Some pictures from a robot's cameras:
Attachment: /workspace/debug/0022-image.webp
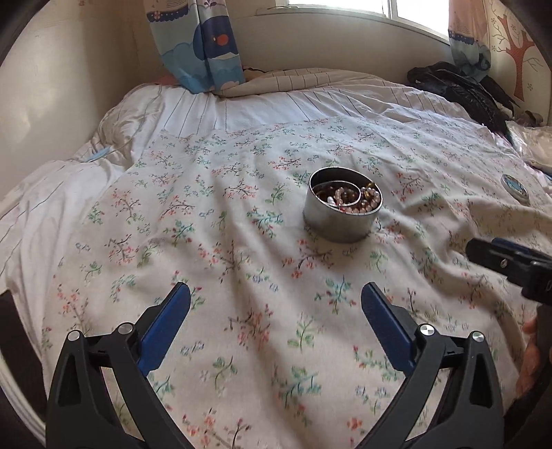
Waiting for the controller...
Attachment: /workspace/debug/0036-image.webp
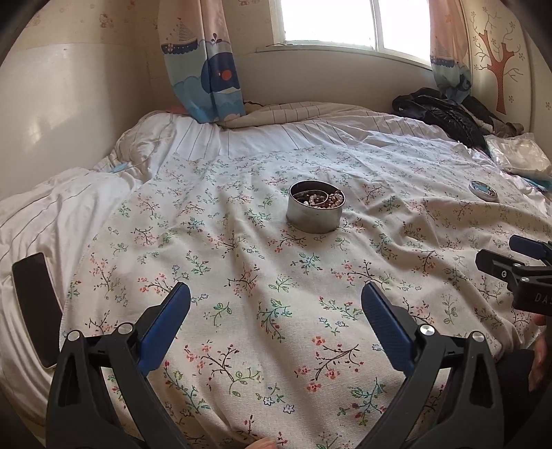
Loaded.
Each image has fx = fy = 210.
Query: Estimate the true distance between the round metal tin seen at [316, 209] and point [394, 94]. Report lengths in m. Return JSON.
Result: {"estimate_m": 1.264}
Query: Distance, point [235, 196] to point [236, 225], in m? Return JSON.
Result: {"estimate_m": 0.096}
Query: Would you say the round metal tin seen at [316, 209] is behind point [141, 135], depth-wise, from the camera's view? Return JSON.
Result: {"estimate": false}
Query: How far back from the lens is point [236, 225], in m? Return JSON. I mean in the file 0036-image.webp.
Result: {"estimate_m": 0.349}
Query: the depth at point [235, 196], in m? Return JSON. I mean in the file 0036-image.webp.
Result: {"estimate_m": 0.425}
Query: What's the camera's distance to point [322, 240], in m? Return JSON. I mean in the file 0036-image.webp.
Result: {"estimate_m": 0.328}
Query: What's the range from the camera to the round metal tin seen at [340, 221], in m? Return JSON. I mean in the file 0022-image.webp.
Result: {"estimate_m": 0.232}
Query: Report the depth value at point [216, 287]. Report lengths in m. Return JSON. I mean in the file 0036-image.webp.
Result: {"estimate_m": 0.265}
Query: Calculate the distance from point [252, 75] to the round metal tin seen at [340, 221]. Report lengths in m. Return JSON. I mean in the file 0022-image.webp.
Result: {"estimate_m": 0.906}
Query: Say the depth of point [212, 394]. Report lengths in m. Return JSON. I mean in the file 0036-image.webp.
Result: {"estimate_m": 0.135}
